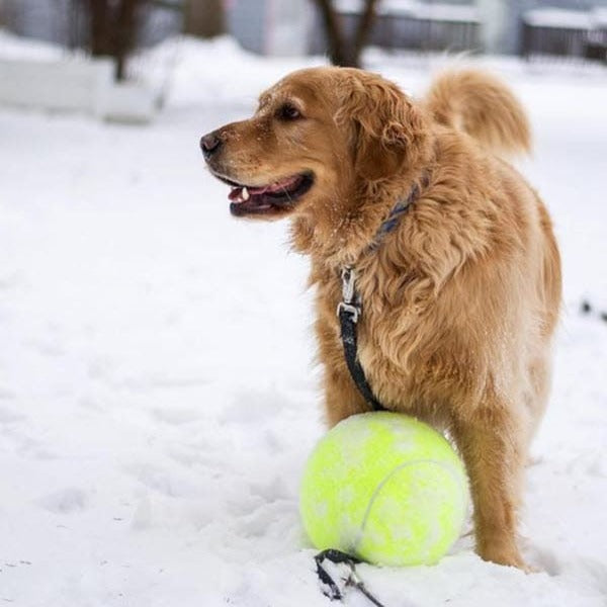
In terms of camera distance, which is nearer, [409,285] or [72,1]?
[409,285]

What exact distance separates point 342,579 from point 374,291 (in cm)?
84

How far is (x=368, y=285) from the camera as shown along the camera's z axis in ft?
9.52

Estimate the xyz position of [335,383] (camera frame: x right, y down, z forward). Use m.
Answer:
(0.10, 0.26, 3.15)

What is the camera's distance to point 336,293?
10.0ft

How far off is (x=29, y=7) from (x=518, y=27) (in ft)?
49.7

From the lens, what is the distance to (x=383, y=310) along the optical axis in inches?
113

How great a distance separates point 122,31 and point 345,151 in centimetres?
1192

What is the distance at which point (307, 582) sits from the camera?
253cm

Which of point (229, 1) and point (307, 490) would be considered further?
point (229, 1)

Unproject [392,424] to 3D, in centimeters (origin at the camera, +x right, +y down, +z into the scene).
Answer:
(26, 35, 282)

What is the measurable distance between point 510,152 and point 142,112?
9.13m

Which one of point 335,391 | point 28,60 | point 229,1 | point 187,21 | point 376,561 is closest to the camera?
point 376,561

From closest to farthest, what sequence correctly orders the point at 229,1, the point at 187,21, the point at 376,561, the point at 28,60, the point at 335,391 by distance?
the point at 376,561, the point at 335,391, the point at 28,60, the point at 187,21, the point at 229,1

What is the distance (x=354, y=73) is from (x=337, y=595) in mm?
1561

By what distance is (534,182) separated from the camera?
10242mm

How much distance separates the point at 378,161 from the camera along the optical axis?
9.44 ft

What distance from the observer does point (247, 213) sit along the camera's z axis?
9.65 feet

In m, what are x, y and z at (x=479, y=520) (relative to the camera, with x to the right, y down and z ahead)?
(0.54, 0.66, 2.96)

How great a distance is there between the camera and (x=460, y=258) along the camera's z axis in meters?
2.80

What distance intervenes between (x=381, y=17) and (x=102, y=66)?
667 inches

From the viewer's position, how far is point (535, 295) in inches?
123
